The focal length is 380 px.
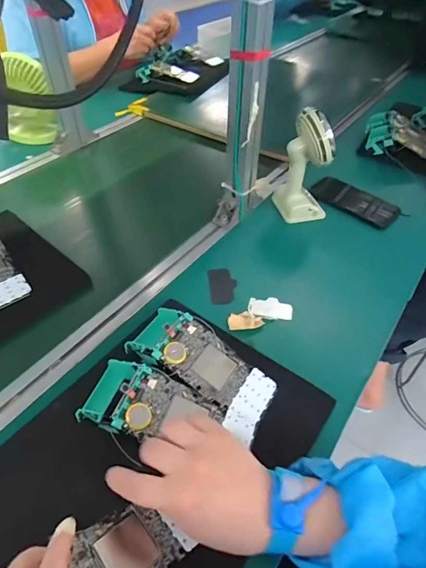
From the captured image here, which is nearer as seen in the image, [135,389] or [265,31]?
[135,389]

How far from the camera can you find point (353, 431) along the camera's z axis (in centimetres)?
114.6

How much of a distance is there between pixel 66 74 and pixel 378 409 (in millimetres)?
1190

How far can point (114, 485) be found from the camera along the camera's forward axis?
12.01 inches

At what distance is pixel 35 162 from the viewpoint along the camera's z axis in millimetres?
810

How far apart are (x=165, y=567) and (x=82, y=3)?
1262 millimetres

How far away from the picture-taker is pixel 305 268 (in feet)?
2.01

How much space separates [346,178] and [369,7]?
1155 millimetres

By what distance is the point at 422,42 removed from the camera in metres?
1.12

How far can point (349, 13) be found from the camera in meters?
1.60

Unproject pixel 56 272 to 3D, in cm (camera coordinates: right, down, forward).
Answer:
(-23.6, -1.8, 57.1)

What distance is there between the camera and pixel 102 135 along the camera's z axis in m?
0.89

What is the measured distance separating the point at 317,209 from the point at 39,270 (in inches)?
18.47

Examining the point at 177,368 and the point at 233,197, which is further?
the point at 233,197

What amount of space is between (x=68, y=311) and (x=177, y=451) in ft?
1.11

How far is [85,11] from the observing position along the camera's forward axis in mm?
1035

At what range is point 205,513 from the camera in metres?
0.28

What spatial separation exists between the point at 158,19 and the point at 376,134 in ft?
2.31

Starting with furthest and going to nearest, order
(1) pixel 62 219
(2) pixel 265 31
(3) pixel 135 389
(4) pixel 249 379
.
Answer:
(1) pixel 62 219 → (2) pixel 265 31 → (4) pixel 249 379 → (3) pixel 135 389

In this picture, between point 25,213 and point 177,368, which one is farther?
point 25,213

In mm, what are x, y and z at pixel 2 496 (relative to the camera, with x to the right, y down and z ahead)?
(-198, 200, 357)

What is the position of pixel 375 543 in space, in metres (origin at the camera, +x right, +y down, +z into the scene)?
(0.121, 0.193, 0.282)

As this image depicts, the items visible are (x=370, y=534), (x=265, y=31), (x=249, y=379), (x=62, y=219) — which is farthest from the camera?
(x=62, y=219)
